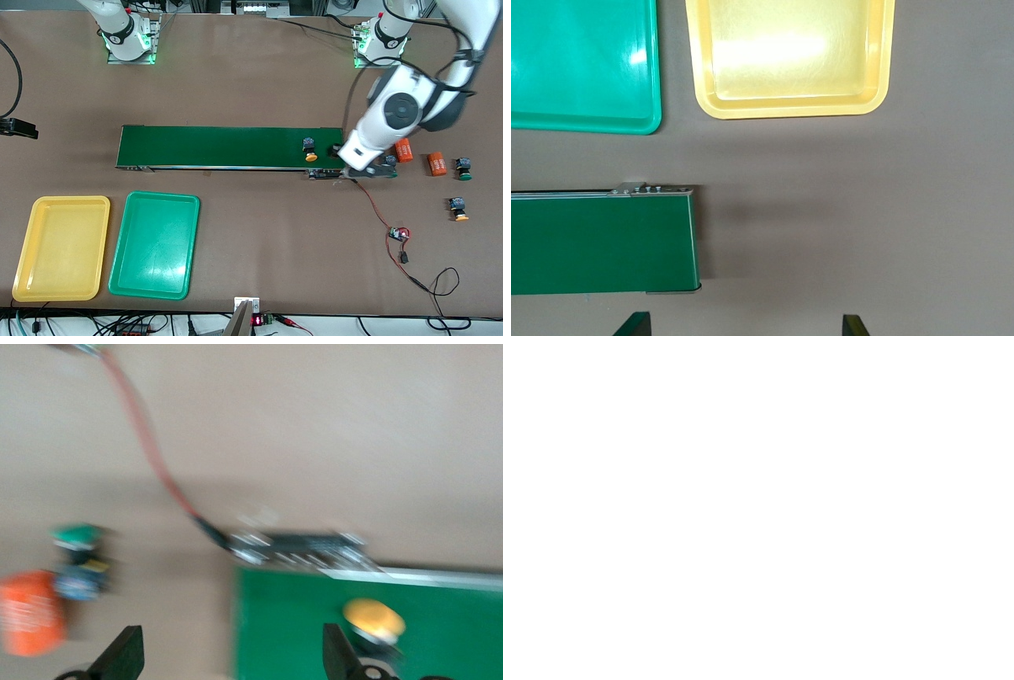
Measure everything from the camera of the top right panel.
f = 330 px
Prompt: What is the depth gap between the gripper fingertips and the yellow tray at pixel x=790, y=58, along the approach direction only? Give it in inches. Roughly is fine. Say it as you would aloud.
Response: Thirteen inches.

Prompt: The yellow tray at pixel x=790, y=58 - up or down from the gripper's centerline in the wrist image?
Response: Up.

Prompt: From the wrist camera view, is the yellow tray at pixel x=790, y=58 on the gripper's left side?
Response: Nope.

